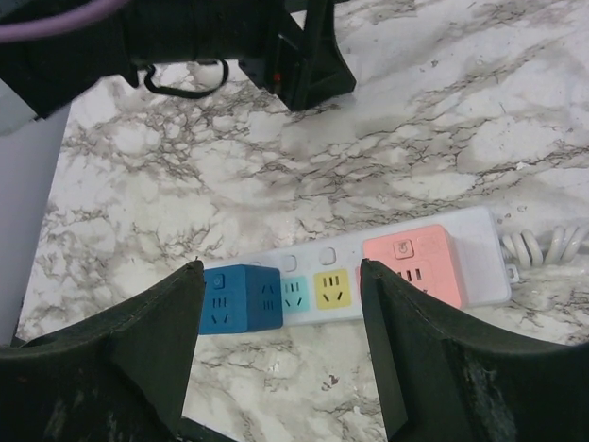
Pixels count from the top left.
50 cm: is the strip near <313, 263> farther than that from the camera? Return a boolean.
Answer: False
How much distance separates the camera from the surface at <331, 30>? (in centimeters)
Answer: 29.1 cm.
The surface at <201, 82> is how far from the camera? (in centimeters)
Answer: 52.8 cm.
